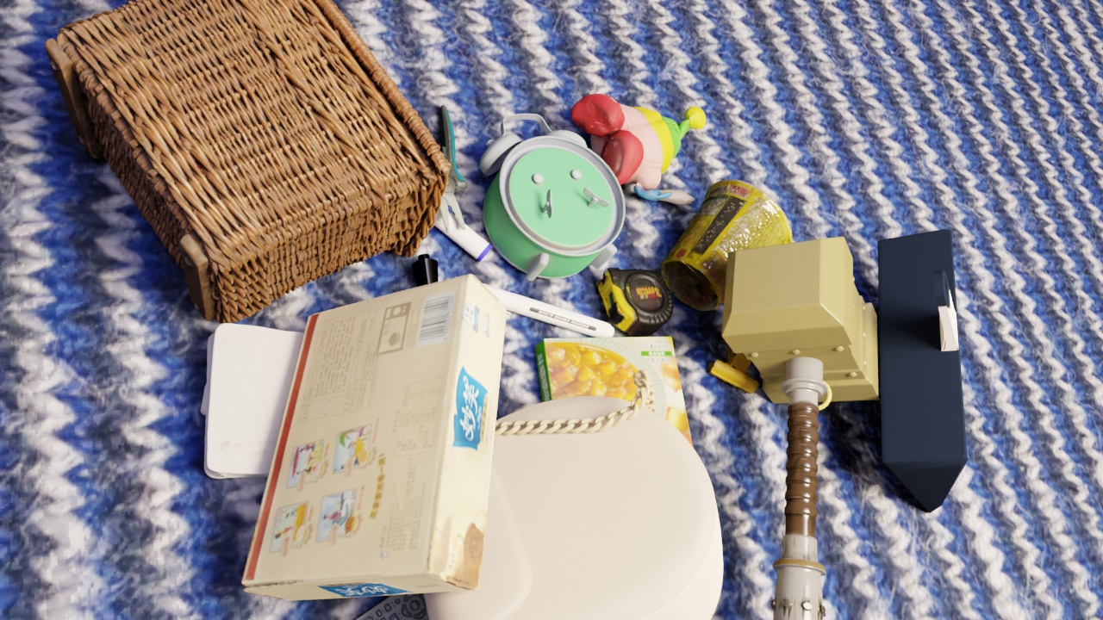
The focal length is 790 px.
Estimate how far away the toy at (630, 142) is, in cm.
79.8
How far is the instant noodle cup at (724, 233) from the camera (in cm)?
78.1
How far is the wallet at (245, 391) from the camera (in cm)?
59.3
